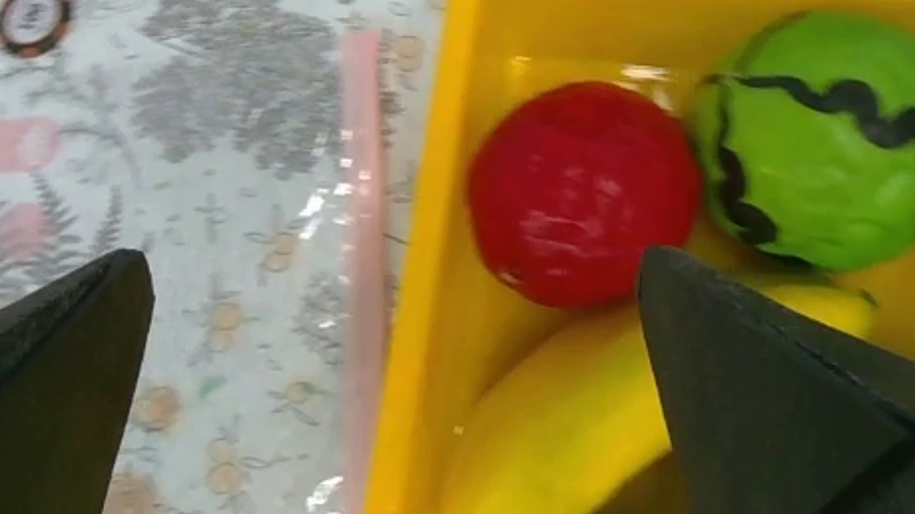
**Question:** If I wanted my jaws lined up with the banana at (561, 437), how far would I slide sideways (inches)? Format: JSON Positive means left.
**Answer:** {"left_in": -1.8}

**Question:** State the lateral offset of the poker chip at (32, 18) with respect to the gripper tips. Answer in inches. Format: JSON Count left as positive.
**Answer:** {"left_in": 6.7}

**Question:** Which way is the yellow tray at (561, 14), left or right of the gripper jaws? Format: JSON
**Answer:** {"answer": "right"}

